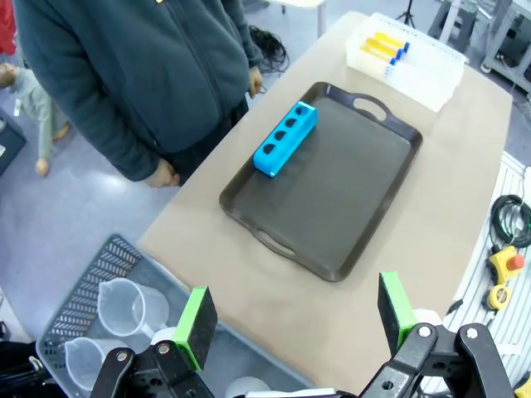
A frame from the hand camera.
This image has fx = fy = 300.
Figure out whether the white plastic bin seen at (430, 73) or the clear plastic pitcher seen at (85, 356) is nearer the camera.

The clear plastic pitcher.

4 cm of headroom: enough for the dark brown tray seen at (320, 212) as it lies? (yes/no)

Yes.

